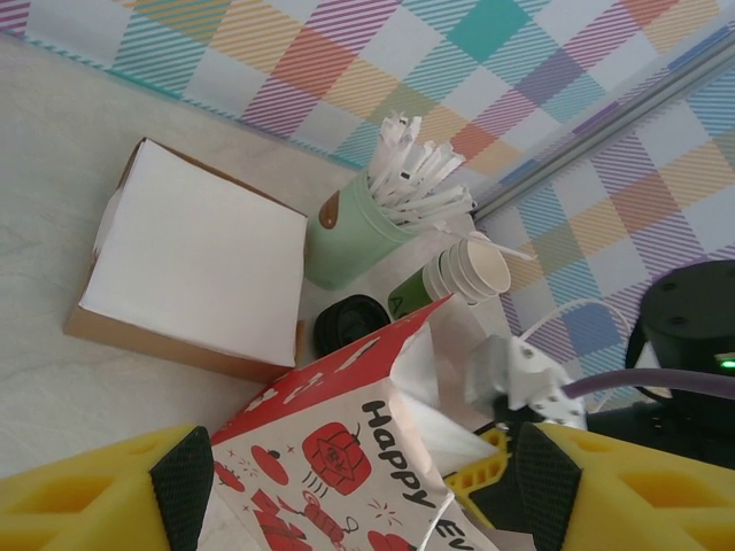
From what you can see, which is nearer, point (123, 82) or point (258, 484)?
point (258, 484)

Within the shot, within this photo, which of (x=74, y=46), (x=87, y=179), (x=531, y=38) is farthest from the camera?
(x=531, y=38)

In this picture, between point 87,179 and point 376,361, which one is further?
point 87,179

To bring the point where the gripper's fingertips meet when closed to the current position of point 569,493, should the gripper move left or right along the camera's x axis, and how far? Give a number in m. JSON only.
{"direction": "right", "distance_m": 0.033}

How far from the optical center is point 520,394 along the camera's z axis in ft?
0.735

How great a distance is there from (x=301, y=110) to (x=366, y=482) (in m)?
0.563

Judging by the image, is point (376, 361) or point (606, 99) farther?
point (606, 99)

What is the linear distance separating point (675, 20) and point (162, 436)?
2.918ft

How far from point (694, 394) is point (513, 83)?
64.4 centimetres

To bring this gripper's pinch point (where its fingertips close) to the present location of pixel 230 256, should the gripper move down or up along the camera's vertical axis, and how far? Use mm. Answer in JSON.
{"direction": "up", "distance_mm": 56}

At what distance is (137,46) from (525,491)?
2.072 ft

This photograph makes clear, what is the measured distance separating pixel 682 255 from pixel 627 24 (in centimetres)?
38.5

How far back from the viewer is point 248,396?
0.472m

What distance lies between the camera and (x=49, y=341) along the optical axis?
378 mm

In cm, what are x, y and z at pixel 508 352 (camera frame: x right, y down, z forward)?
(7.9, 4.1, 24.1)

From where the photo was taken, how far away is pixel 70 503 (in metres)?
0.070

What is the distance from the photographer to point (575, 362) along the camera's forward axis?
86.5 cm

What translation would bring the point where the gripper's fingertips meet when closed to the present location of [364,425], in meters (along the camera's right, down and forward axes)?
(0.001, 0.051, 0.168)

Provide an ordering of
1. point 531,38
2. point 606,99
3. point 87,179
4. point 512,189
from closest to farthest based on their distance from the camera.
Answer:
point 87,179 < point 531,38 < point 606,99 < point 512,189

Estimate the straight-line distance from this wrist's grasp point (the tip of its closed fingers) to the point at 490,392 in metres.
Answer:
0.155

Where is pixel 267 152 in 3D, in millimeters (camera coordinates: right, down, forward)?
(-138, -184, 663)

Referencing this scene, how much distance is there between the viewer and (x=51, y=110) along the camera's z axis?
47.1cm

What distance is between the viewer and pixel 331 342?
1.726 feet

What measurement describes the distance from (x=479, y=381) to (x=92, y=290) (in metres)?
0.305

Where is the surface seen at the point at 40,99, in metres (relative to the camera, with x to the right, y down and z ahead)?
(-0.338, -0.187, 0.470)

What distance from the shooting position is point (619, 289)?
2.714ft

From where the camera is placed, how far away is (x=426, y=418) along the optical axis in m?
0.255
